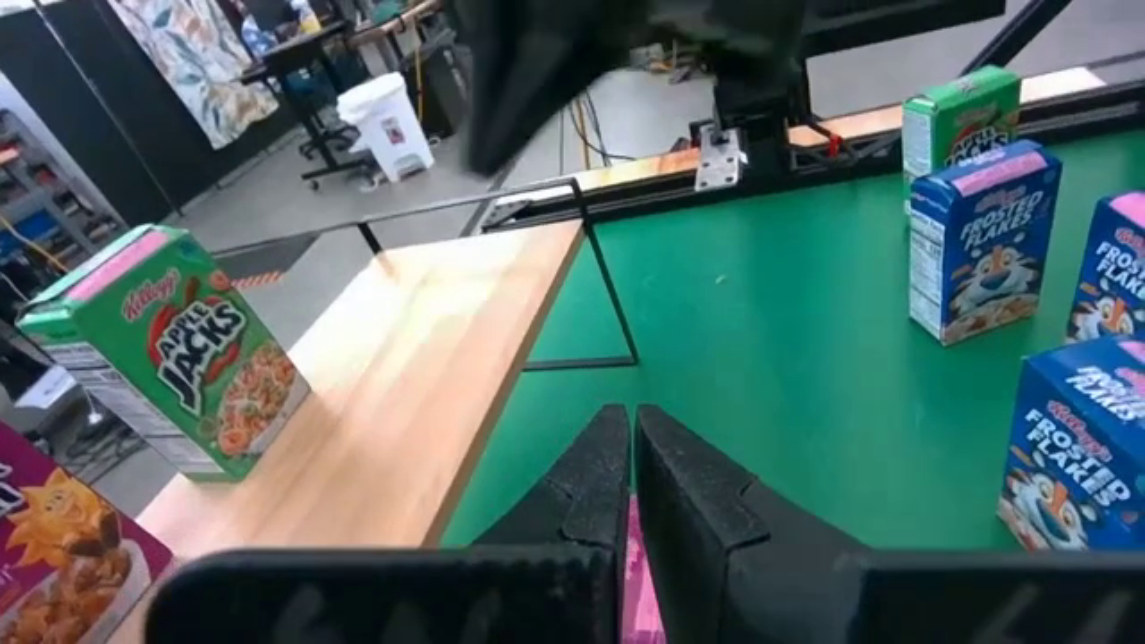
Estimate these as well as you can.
Tip to tip, the green box seen at x=145, y=322 measures about 0.129 metres.
Looking through the camera, the pink Raisin Bran cereal box seen at x=81, y=560 is about 0.247 metres away.
Of the two, the green box seen at x=145, y=322 and the blue cereal box seen at x=984, y=203, the one nearest the camera is the green box.
